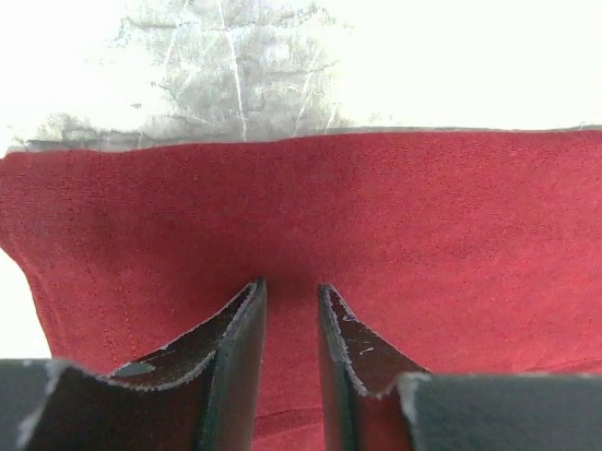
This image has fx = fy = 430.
- Quick one: depth of the surface at (363, 78)?
- From where the picture was taken, the surface at (363, 78) is about 12.9 centimeters away.
- Can you measure the surface at (550, 143) to the surface at (317, 223)?
- The distance of the surface at (550, 143) from the surface at (317, 223) is about 8.9 centimeters.
- From the camera's point of view, which is nearer: the surface at (26, 7) or the surface at (381, 276)?
- For the surface at (26, 7) versus the surface at (381, 276), closer to the camera is the surface at (26, 7).
- the depth at the surface at (322, 125)?
- The estimated depth of the surface at (322, 125) from the camera is 13.2 centimeters.
- I'm trying to tell which is farther from the camera, the surface at (266, 131) or the surface at (550, 143).
- Checking the surface at (266, 131) against the surface at (550, 143), the farther from the camera turns out to be the surface at (550, 143).
- how far away is the surface at (266, 131) from the surface at (363, 78)
- The direct distance between the surface at (363, 78) and the surface at (266, 131) works out to 3.3 centimeters.
- I want to know how far the surface at (317, 223) is from the camera.
- Along the camera's viewing axis, the surface at (317, 223) is 14.2 centimeters out.
- How far do you reckon the surface at (322, 125) is from the surface at (26, 7)?
- Measured point to point, the surface at (322, 125) and the surface at (26, 7) are 8.0 centimeters apart.
